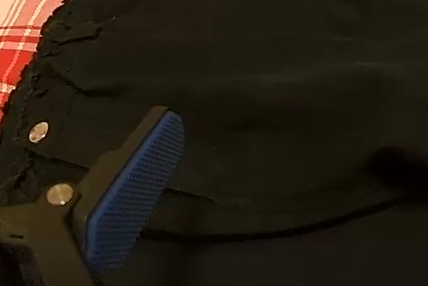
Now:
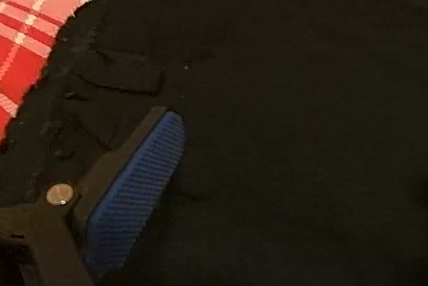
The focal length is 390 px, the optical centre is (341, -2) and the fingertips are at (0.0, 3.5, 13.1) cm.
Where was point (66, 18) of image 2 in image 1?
[49, 19]
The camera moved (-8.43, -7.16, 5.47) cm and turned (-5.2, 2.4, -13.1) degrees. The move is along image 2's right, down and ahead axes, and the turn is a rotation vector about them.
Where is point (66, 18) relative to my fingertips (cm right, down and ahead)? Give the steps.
Match in image 1: (49, 19)
Lens distortion: too large to triangulate
Depth by eye ≈ 18.0 cm
Right of the camera ≈ -15.6 cm
Down from the camera ≈ 1.1 cm
Offset = (right, down, depth) - fingertips = (-15.6, 1.1, 18.0) - (0.0, 3.5, 13.1) = (-15.6, -2.4, 4.9) cm
Would the fingertips close on that exact spot? no
